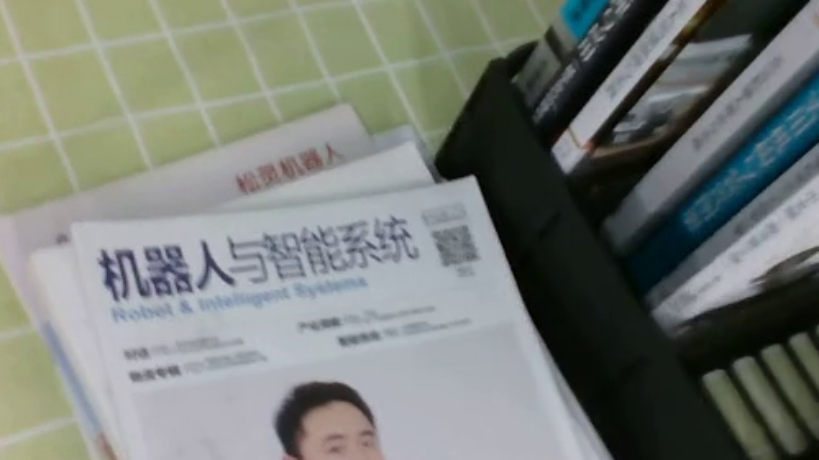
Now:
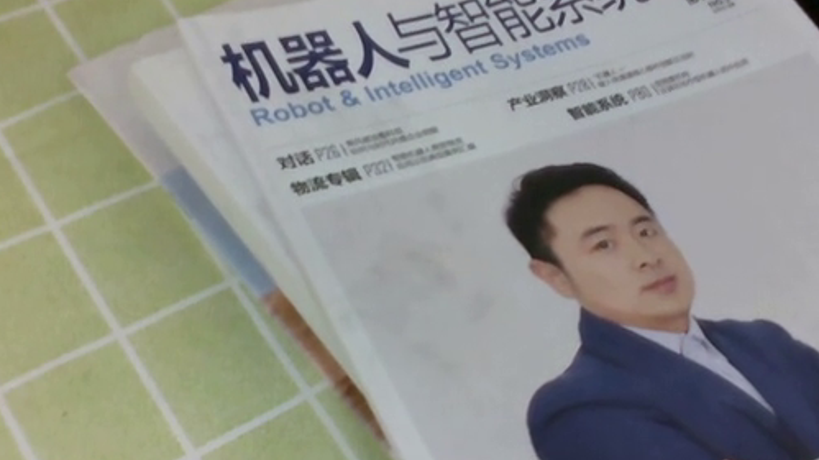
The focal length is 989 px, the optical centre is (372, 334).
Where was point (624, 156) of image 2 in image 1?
[369, 380]
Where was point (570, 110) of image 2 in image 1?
[340, 339]
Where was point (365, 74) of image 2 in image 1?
[200, 287]
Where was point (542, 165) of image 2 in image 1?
[310, 380]
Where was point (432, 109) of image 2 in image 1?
[243, 323]
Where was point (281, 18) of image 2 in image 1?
[149, 231]
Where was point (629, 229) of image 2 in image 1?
[356, 439]
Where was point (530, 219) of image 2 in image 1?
[291, 422]
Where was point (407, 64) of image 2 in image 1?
[233, 283]
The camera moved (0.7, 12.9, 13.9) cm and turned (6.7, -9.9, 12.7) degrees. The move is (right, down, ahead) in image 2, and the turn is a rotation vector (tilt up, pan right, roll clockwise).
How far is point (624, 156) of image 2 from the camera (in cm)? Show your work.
Match in image 1: (369, 380)
Lens distortion: small
Corrected for the turn = (369, 380) rotated by (-6.7, 9.9, -12.7) degrees = (565, 478)
Disparity in y = 478 - 156 = 322 px
Pixels from centre = 478 - 334 = 144 px
Depth = (focal length · move down - pixels from centre · move ahead) / disparity = (989 · 12.9 - 144 · 13.9) / 322 = (12758.1 - 2001.6) / 322 = 10756.5 / 322 = 33.4 cm
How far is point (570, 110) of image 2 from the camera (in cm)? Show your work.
Match in image 1: (340, 339)
Lens distortion: small
Corrected for the turn = (340, 339) rotated by (-6.7, 9.9, -12.7) degrees = (526, 443)
Disparity in y = 443 - 110 = 333 px
Pixels from centre = 443 - 334 = 109 px
Depth = (focal length · move down - pixels from centre · move ahead) / disparity = (989 · 12.9 - 109 · 13.9) / 333 = (12758.1 - 1515.1) / 333 = 11243 / 333 = 33.8 cm
